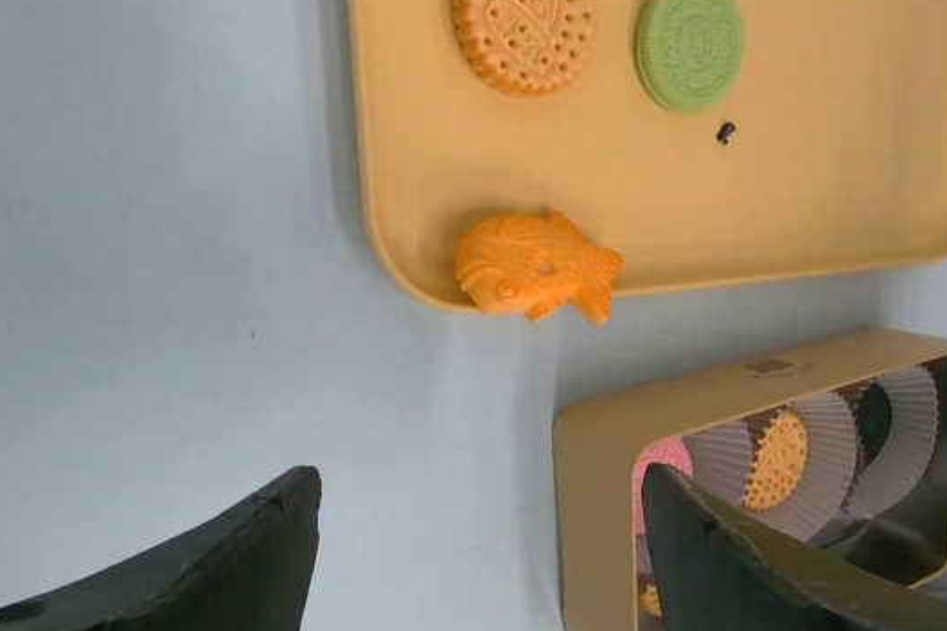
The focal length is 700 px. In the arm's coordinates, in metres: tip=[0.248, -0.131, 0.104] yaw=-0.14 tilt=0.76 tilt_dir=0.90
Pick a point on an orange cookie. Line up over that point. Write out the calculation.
Orange cookie: at (523, 13)
Spot straight below the gripper: (356, 387)
Gap right in the image ≈ 0.054 m
Gap up in the image ≈ 0.115 m
Image right, in the arm's axes = (cos(yaw), sin(yaw)) = (cos(-0.14), sin(-0.14)) = (0.990, -0.140)
Image up, in the arm's axes = (-sin(yaw), cos(yaw)) = (0.140, 0.990)
Move = gap right × image right + gap up × image up = 0.054 × (0.990, -0.140) + 0.115 × (0.140, 0.990) = (0.070, 0.106) m
Goal = tip + move = (0.248, -0.131) + (0.070, 0.106) = (0.318, -0.025) m
Distance to move = √(0.070² + 0.106²) = 0.127 m
Lined up before moving (within 0.02 m)? 0.127 ≥ 0.02, so no
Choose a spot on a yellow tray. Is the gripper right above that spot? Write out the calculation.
Yellow tray: at (867, 99)
Spot straight below the gripper: (356, 387)
Gap right in the image ≈ 0.227 m
Gap up in the image ≈ 0.103 m
Image right, in the arm's axes = (cos(yaw), sin(yaw)) = (cos(-0.14), sin(-0.14)) = (0.990, -0.140)
Image up, in the arm's axes = (-sin(yaw), cos(yaw)) = (0.140, 0.990)
Move = gap right × image right + gap up × image up = 0.227 × (0.990, -0.140) + 0.103 × (0.140, 0.990) = (0.239, 0.070) m
Goal = tip + move = (0.248, -0.131) + (0.239, 0.070) = (0.487, -0.061) m
Distance to move = √(0.239² + 0.070²) = 0.249 m
Lined up (within 0.02 m)? 0.249 ≥ 0.02, so no
